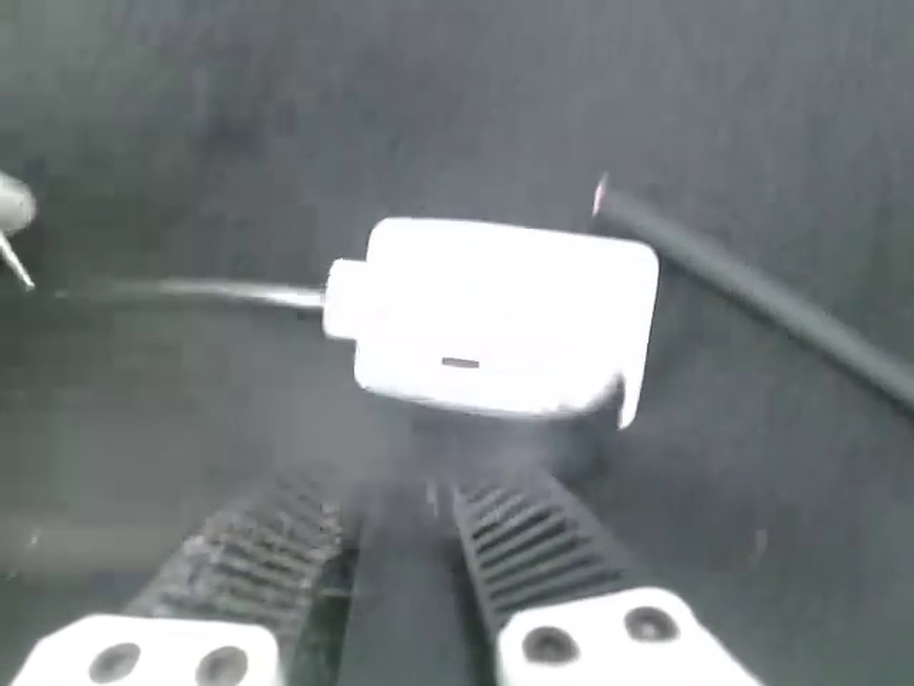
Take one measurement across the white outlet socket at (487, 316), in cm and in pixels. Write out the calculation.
Real size ≈ 3.4 cm
Endpoints: (477, 411), (498, 225)
Size in pixels = √((498 - 477)² + (411 - 225)²) = 187 px
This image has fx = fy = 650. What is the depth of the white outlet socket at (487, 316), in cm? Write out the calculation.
Distance = focal length × real size / size in pixels = 650 × 3.4 / 187 = 11.8 cm
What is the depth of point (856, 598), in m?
0.132
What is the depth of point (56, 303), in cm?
12.6
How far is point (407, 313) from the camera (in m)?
0.119
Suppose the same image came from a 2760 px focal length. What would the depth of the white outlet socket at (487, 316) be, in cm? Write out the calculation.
Distance = focal length × real size / size in pixels = 2760 × 3.4 / 187 = 50.2 cm
